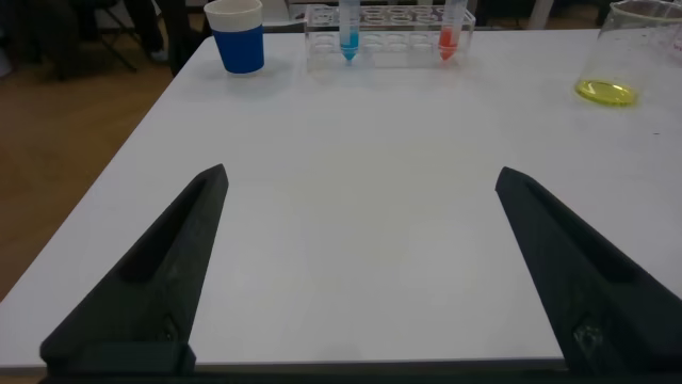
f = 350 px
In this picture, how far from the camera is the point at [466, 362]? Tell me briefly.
Looking through the camera, the point at [466, 362] is about 21.4 centimeters away.
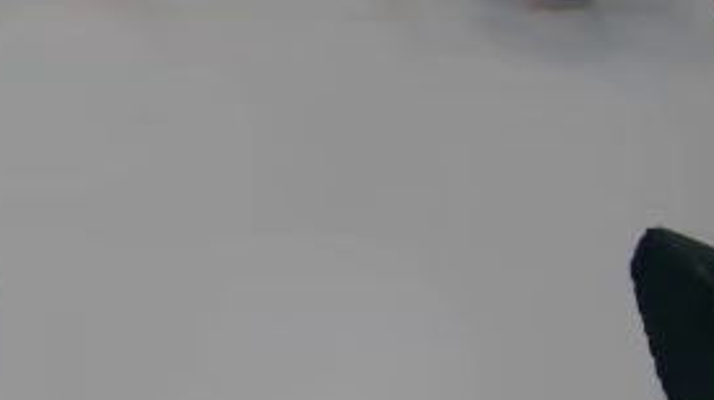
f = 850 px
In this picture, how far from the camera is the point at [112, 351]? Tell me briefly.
Looking through the camera, the point at [112, 351] is about 27.8 centimeters away.
